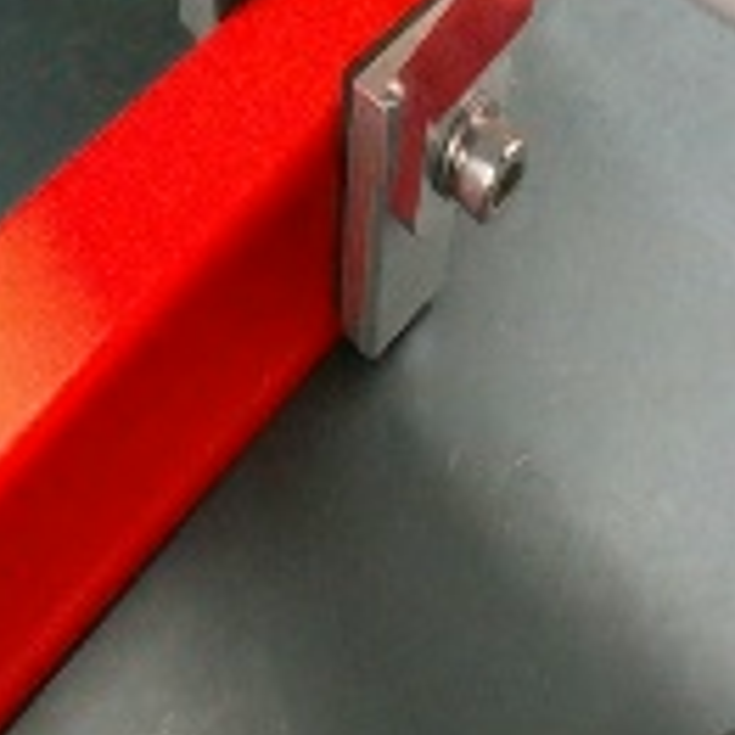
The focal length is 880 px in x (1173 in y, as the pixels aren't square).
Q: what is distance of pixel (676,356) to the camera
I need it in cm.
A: 15.3
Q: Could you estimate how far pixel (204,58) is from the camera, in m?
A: 0.136
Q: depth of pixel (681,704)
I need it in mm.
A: 129
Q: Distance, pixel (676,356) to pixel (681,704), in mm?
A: 45
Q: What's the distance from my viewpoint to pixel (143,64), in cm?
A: 17.2
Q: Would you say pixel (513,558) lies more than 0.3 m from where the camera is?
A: no
